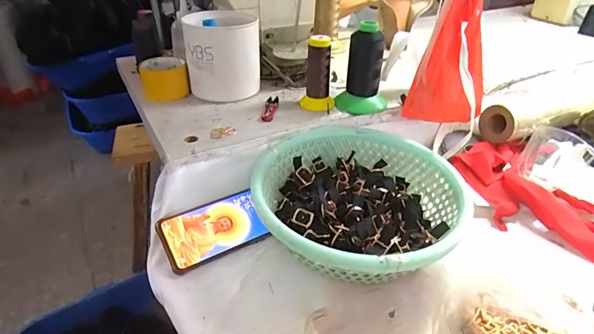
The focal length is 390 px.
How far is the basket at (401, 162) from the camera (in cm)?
52.1
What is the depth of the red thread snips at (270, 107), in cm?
66.0
